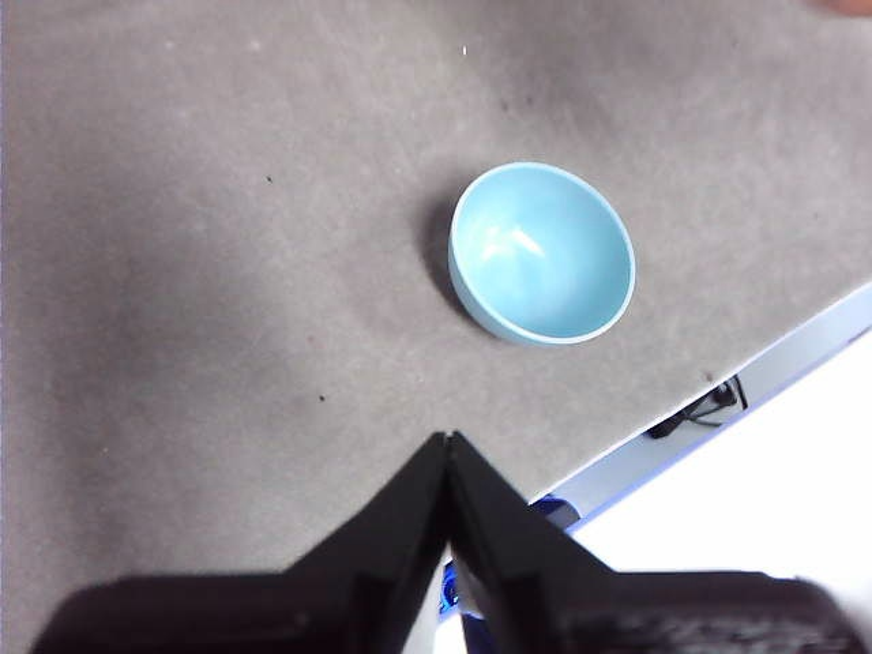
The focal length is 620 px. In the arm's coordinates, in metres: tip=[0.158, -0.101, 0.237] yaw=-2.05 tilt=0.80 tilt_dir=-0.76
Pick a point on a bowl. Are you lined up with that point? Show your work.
Bowl: pixel (542, 251)
Where the gripper would land if lowered straight down: (331, 550)
Offset right in the picture ≈ 0.129 m
Offset up in the picture ≈ 0.193 m
Picture right, in the arm's axes = (cos(yaw), sin(yaw)) = (cos(-2.05), sin(-2.05)) = (-0.461, -0.887)
Picture up, in the arm's axes = (-sin(yaw), cos(yaw)) = (0.887, -0.461)
Move = offset right · picture right + offset up · picture up = 0.129 · (-0.461, -0.887) + 0.193 · (0.887, -0.461) = (0.112, -0.203) m
Goal = tip + move = (0.158, -0.101) + (0.112, -0.203) = (0.270, -0.304) m
Length of the move = √(0.112² + (-0.203)²) = 0.232 m
Lined up (within 0.02 m)? 0.232 ≥ 0.02, so no
